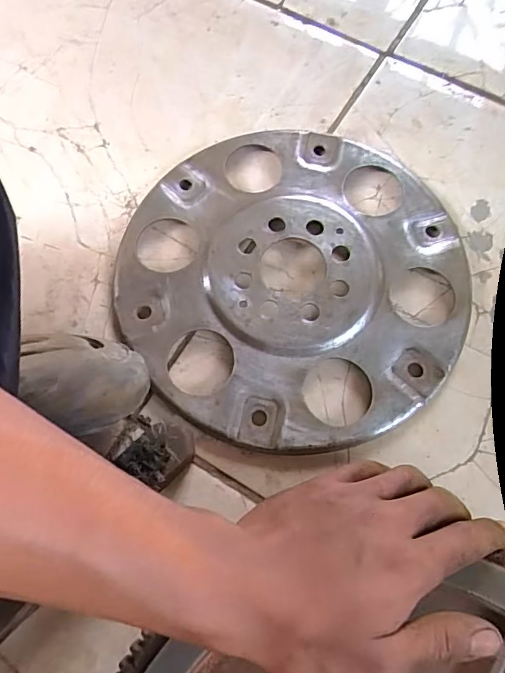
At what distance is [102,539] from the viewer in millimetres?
191

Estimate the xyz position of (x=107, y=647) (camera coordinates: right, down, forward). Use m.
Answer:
(-0.088, 0.189, 0.302)

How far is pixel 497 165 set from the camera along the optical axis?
407 millimetres

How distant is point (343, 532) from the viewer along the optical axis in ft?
0.806

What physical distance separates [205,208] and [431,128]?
20.4 centimetres

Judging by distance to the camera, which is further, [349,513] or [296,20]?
[296,20]

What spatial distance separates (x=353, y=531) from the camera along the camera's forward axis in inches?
9.69

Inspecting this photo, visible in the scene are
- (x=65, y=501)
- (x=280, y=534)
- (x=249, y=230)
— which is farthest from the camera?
(x=249, y=230)

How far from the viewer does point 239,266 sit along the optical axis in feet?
1.224

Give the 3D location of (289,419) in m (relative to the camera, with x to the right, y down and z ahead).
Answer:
(0.025, 0.056, 0.337)

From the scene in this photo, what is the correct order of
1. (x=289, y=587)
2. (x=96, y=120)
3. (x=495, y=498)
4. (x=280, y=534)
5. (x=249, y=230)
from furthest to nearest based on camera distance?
(x=96, y=120) → (x=249, y=230) → (x=495, y=498) → (x=280, y=534) → (x=289, y=587)

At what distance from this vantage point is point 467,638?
0.768ft

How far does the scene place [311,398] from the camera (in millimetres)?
352

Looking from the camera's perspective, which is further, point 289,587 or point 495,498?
point 495,498

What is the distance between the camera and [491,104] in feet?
1.396

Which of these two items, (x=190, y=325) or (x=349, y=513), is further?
(x=190, y=325)

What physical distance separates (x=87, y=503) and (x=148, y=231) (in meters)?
0.255

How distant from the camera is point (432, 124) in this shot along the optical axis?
1.382ft

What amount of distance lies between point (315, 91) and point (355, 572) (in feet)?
1.258

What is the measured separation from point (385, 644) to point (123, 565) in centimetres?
12.0

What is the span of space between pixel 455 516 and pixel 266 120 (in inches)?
13.52

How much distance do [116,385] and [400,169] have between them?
285mm

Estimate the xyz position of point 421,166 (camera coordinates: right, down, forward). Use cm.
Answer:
(13.8, -13.9, 40.7)
